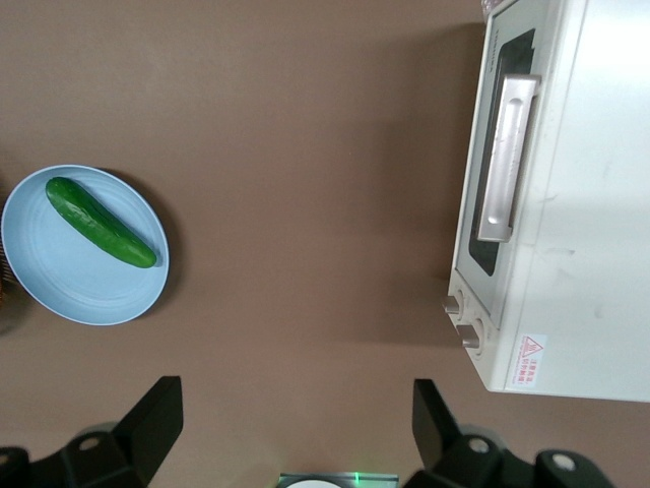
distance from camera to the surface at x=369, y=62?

19 inches

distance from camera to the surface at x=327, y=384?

24 inches

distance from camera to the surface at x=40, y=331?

23 inches

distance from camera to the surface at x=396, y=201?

21 inches

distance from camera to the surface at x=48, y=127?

20 inches

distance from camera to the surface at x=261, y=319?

23 inches

